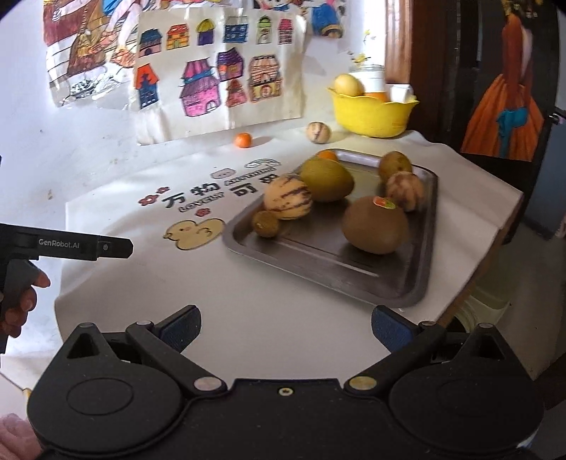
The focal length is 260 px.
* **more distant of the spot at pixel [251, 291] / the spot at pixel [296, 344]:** The spot at pixel [251, 291]
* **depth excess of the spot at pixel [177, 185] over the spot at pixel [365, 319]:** 0.182 m
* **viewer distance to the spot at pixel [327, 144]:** 0.490 m
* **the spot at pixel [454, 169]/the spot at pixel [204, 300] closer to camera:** The spot at pixel [204, 300]
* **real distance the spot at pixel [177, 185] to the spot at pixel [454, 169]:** 0.497 m
